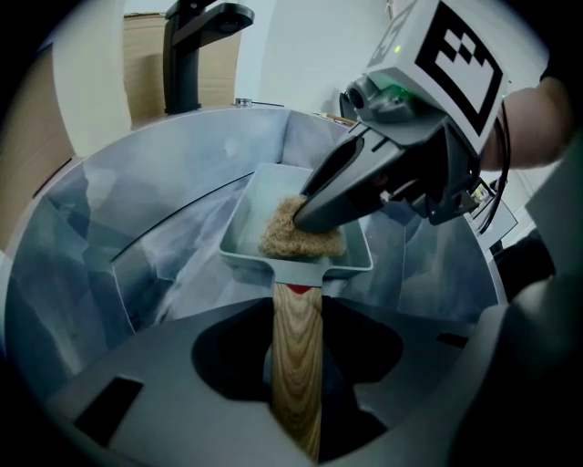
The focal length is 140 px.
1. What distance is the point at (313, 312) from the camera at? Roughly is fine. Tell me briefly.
Looking through the camera, the point at (313, 312) is about 4 inches away.
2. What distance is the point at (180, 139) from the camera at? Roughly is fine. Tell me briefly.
Looking through the camera, the point at (180, 139) is about 5 inches away.
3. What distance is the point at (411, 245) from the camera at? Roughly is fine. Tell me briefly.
Looking through the camera, the point at (411, 245) is about 7 inches away.
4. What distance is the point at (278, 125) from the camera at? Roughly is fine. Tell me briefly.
Looking through the camera, the point at (278, 125) is about 10 inches away.
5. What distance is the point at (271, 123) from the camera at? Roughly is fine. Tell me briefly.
Looking through the camera, the point at (271, 123) is about 9 inches away.
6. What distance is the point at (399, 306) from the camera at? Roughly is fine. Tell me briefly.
Looking through the camera, the point at (399, 306) is about 5 inches away.
